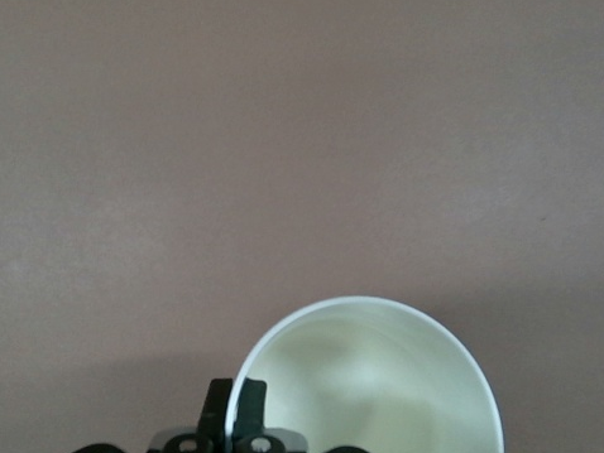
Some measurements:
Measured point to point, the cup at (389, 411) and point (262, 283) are 0.135 m apart.
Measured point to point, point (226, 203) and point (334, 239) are 0.072 m apart.
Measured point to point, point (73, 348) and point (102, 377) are 0.025 m apart.
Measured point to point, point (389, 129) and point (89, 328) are 0.231 m apart.
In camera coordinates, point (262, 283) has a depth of 0.308 m.
